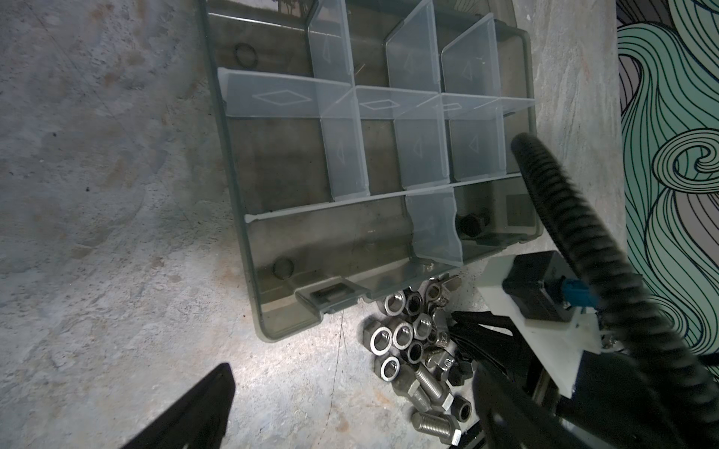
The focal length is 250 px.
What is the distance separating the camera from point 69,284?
135 millimetres

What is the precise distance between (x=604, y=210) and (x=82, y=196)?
0.706 m

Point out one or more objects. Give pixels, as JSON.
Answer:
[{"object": "organiser case", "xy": [232, 186]}]

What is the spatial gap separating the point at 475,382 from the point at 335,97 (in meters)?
0.160

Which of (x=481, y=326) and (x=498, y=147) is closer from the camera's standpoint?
(x=498, y=147)

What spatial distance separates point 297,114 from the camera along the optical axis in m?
0.181

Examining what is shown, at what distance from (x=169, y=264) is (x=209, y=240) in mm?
25

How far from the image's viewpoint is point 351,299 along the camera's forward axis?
164 mm

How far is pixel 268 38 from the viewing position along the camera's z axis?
0.180 meters

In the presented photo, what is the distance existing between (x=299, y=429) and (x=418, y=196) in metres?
0.203

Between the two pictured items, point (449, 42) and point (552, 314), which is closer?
point (552, 314)

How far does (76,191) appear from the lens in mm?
136

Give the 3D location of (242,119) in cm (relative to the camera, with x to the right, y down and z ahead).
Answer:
(-7.6, -7.1, 17.2)

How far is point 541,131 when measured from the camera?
36.1 cm

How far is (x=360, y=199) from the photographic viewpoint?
0.153 m

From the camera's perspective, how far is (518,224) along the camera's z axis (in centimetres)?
29.1

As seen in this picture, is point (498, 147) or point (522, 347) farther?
point (498, 147)

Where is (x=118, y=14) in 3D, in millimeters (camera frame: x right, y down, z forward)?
(-134, -115, 143)
